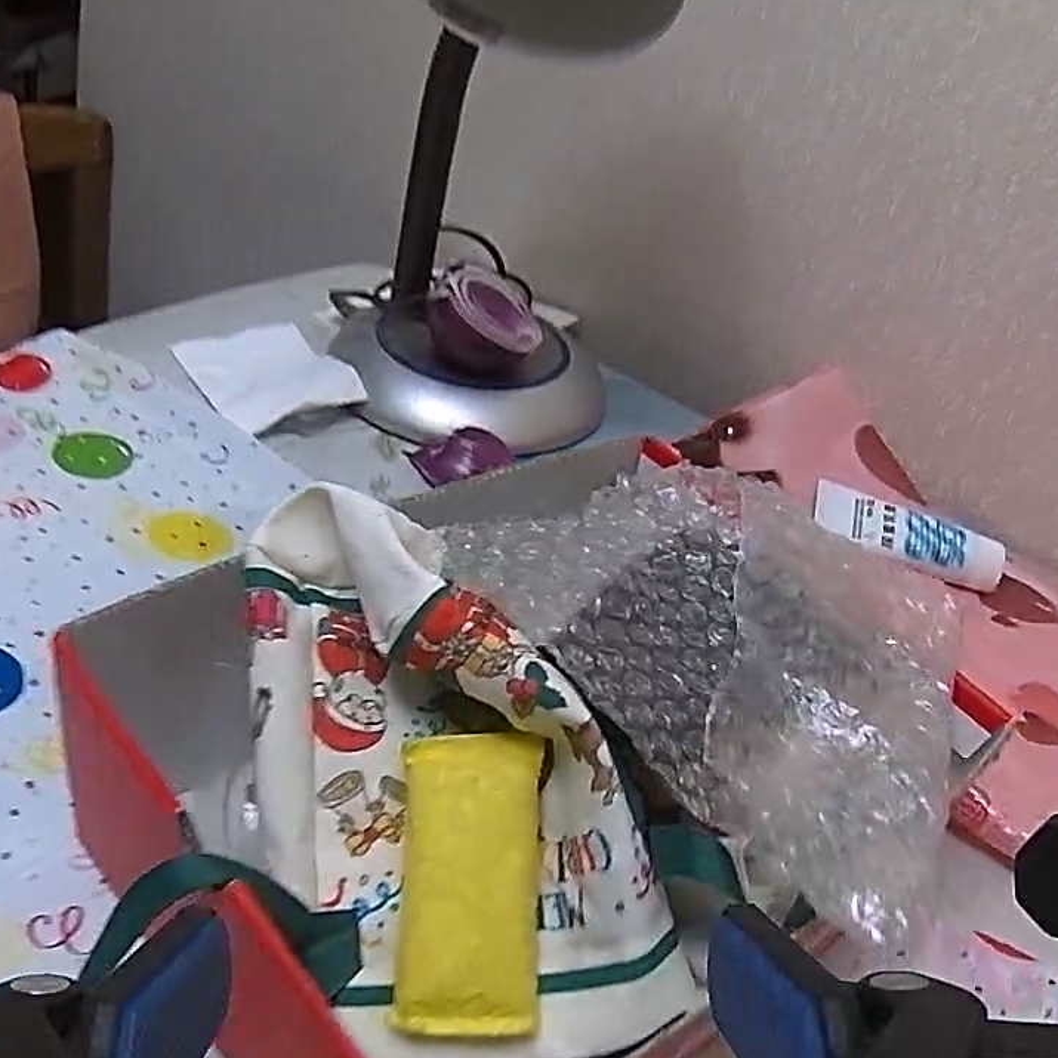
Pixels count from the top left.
> Estimate the yellow sponge @ (469,861)'s real width, not how big it looks in the image. Tell me briefly.
Probably around 41 mm.
> Work out which of the red cardboard box and the yellow sponge @ (469,861) is closer to the camera. Tell me briefly.
The closer one is the yellow sponge.
> Taking depth into account, what's the distance between the yellow sponge @ (469,861) and the red cardboard box @ (150,674)? Tell me briefly.
The distance is about 139 mm.
> How far does the yellow sponge @ (469,861) extend at its longest? Tell me briefly.
Somewhere around 92 mm.
